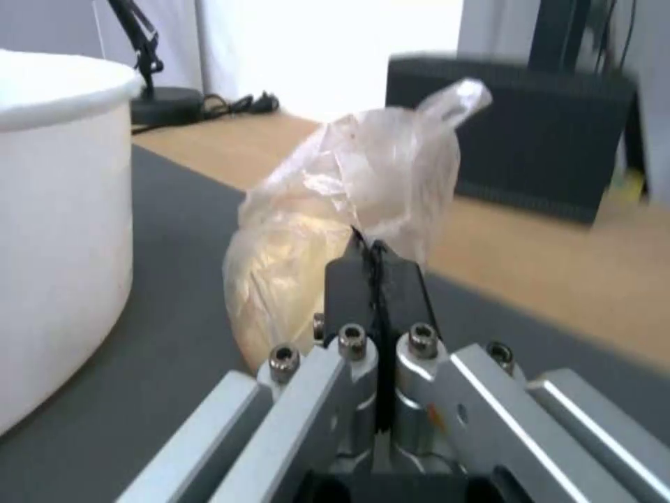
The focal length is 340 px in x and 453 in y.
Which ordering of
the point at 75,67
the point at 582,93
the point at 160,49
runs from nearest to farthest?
1. the point at 75,67
2. the point at 582,93
3. the point at 160,49

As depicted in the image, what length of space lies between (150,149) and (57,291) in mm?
340

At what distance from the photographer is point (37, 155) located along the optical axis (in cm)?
11.7

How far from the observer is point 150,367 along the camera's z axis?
168 millimetres

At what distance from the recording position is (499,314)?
0.673ft

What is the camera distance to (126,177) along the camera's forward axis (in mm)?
177

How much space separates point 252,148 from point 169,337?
0.983ft

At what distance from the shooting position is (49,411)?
0.15m

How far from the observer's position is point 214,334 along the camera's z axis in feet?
0.61

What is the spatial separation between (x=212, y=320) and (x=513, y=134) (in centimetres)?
27.3

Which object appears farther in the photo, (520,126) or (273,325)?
(520,126)

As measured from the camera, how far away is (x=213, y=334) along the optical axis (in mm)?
187

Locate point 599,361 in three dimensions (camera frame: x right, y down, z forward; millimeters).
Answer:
(137, 44, 179)

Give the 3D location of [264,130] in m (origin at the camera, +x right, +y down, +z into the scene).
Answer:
(-0.113, -0.138, 0.525)

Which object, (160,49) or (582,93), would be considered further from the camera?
(160,49)

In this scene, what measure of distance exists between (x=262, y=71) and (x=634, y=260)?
59.3 cm

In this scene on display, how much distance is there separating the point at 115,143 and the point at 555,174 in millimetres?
323

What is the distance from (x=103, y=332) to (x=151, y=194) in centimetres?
17.4

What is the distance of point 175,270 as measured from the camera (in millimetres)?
228

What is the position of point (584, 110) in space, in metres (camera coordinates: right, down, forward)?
(0.198, -0.084, 0.273)

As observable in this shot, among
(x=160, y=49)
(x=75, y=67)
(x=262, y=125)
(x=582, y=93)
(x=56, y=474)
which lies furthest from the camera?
(x=160, y=49)

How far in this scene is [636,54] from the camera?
2.02m

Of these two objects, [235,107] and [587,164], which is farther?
[235,107]
